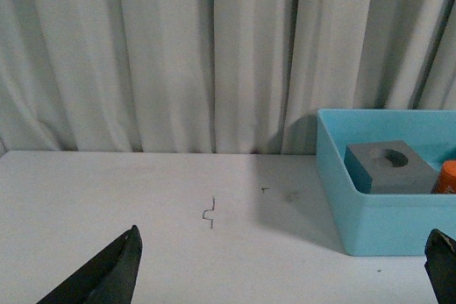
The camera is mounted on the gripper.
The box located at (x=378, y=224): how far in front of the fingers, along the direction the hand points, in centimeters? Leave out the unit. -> 23.4
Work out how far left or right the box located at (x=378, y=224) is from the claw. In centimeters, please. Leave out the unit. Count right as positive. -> 14.6
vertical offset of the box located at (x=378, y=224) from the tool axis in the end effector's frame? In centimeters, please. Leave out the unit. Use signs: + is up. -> -19.8
